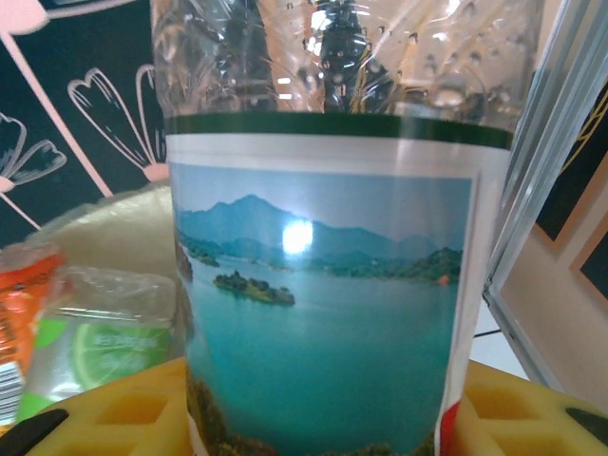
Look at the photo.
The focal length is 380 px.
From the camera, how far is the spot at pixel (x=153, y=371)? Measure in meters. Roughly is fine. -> 0.08m
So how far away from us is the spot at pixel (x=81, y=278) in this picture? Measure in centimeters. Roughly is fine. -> 18cm
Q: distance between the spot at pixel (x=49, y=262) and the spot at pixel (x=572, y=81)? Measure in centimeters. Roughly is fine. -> 44cm
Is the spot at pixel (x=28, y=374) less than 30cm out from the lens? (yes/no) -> Yes
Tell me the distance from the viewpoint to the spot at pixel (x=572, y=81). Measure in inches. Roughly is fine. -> 13in
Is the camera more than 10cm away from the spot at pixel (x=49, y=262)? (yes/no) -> Yes
